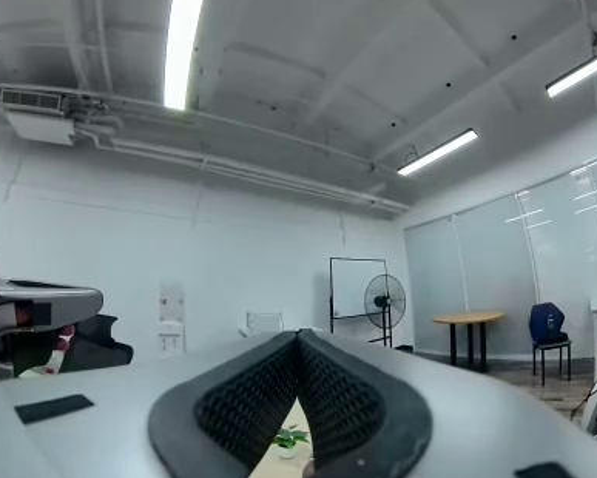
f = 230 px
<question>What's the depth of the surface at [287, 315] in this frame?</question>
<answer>Around 3.14 m</answer>
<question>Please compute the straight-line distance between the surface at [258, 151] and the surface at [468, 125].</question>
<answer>Around 3.36 m</answer>
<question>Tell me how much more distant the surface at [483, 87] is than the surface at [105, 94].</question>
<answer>Around 0.44 m</answer>
